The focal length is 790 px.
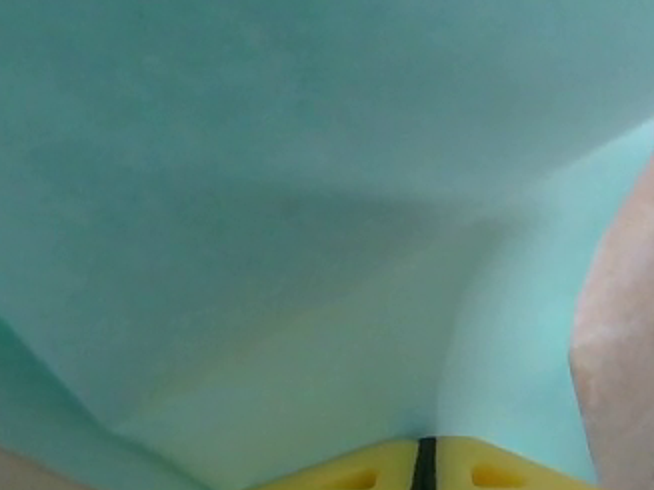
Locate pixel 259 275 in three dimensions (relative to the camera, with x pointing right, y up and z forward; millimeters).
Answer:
(-6, -3, 72)

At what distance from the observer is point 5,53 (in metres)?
0.052

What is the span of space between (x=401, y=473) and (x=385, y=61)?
4.1 centimetres

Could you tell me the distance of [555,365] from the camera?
10.9 centimetres

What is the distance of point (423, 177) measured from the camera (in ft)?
0.256

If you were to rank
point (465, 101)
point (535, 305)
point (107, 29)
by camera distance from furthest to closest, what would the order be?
point (535, 305) → point (465, 101) → point (107, 29)

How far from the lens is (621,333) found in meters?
0.118

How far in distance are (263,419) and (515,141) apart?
0.039 metres

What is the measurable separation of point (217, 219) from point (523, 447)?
65 millimetres

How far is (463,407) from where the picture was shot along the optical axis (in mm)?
98

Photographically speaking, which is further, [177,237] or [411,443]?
[411,443]

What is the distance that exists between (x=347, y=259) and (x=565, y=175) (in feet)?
0.105

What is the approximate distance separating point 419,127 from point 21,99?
0.119ft

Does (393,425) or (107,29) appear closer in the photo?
(107,29)

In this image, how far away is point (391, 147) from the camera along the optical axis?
74mm

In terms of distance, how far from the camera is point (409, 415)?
92 millimetres

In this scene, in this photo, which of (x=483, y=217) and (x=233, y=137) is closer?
(x=233, y=137)

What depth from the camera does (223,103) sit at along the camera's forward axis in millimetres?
63

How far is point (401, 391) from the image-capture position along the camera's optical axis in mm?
89

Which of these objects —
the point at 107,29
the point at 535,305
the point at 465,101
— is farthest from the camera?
the point at 535,305

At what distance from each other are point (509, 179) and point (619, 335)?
0.148ft

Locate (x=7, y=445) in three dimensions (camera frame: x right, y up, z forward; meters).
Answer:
(-0.024, -0.015, 0.063)

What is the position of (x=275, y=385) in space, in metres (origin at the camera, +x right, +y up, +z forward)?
(-0.005, -0.013, 0.078)
